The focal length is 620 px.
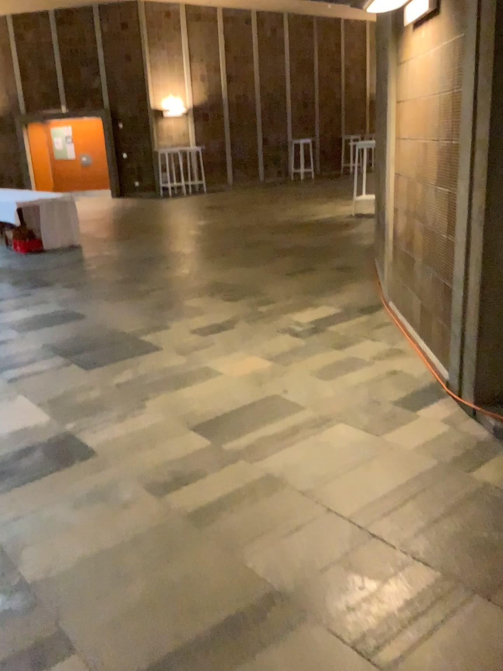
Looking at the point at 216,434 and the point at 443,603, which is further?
the point at 216,434

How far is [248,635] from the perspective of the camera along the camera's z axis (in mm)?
1861

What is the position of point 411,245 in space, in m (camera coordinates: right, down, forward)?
(1.08, -0.60, 4.19)

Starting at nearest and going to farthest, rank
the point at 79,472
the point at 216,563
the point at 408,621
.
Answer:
the point at 408,621, the point at 216,563, the point at 79,472

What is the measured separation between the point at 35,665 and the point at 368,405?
2.06 meters

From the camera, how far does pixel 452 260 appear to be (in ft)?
10.7

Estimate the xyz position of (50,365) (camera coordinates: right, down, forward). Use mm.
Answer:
(-1342, 197, 4166)

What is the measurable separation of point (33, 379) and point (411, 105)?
298cm

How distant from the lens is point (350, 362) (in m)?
3.94

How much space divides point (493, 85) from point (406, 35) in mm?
1533

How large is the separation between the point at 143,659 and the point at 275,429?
1.46 metres

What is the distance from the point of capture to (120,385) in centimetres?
376

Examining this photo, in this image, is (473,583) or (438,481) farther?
(438,481)

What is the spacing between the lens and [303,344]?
4269 mm

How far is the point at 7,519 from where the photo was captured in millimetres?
2497

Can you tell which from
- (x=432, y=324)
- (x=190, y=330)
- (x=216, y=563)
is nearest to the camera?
(x=216, y=563)

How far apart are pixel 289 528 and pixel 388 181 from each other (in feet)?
10.4

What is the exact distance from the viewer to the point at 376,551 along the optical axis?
2200 millimetres

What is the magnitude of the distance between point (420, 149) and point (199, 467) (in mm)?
2405

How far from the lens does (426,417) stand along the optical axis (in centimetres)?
317

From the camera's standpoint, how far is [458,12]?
9.83 ft

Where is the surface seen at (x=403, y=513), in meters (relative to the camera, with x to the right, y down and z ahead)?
(0.58, 0.68, 2.40)
